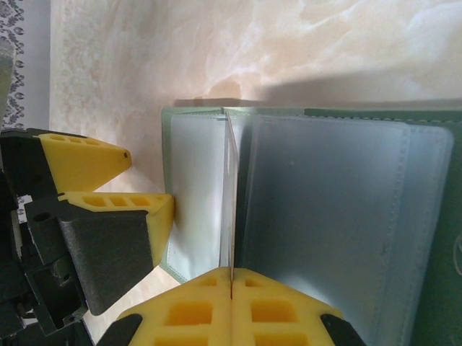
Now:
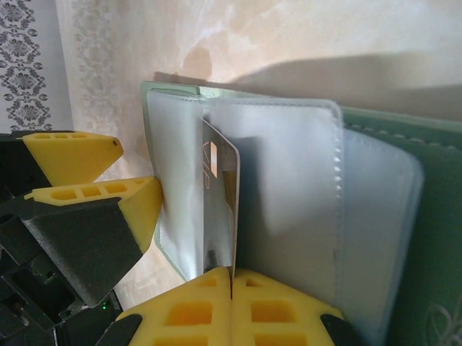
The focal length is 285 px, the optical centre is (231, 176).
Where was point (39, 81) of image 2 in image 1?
[17, 79]
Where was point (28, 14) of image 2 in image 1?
[17, 13]
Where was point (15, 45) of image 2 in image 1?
out of view
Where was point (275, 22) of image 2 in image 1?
[306, 75]
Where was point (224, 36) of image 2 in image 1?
[256, 76]
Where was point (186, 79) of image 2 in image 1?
[210, 101]
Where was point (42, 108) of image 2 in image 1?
[16, 106]
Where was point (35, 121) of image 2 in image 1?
[6, 119]
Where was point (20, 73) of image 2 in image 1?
out of view
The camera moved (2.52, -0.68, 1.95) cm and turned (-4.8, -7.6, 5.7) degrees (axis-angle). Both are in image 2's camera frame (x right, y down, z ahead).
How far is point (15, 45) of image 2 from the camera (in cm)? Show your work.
In image 1: out of view, so can't triangulate
Estimated depth ~ 52.5 cm
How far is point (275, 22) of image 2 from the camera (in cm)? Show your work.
In image 1: (306, 75)
Lens distortion: small
Without the rotation = (306, 75) rotated by (4.8, 7.6, -5.7) degrees = (339, 32)
Parallax in x = 339 - 275 = 64 px
Pixels from centre = 339 - 231 = 108 px
Depth = (focal length * move right - pixels from centre * move ahead) / parallax = (285 * 2.52 - 108 * 1.95) / 64 = (718.2 - 210.6) / 64 = 507.6 / 64 = 7.9 cm
